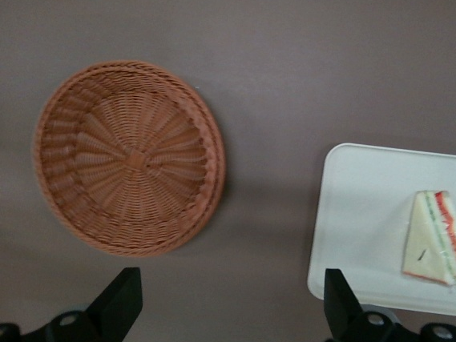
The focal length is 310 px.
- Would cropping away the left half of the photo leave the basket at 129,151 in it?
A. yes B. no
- B
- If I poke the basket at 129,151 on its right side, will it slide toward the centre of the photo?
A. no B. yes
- A
